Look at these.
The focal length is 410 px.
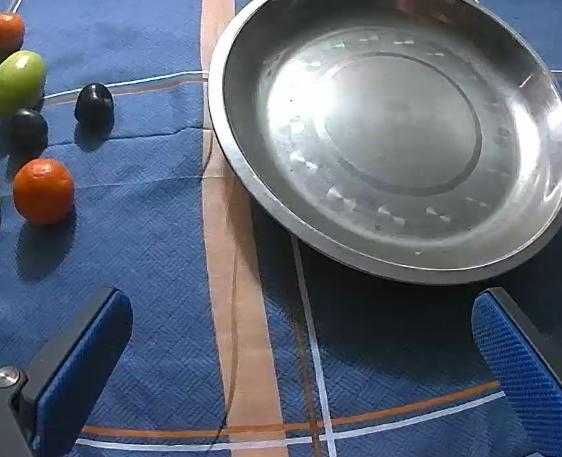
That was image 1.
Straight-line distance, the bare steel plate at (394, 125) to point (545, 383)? 200 mm
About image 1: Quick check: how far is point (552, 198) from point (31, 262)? 303 mm
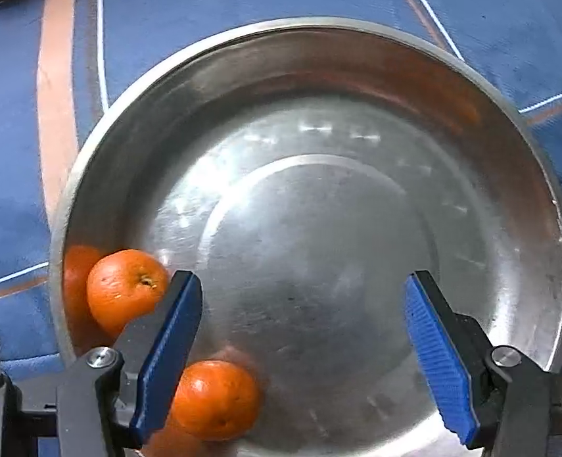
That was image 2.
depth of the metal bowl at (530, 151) 159 mm
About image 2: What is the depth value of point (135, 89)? 171 mm
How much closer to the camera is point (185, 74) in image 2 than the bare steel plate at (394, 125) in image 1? 65 mm
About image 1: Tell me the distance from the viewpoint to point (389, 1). 264 mm
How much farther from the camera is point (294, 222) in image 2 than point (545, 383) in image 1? 124 mm
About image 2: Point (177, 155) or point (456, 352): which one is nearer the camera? Point (456, 352)
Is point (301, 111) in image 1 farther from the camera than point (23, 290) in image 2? Yes
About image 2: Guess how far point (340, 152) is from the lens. 196 mm
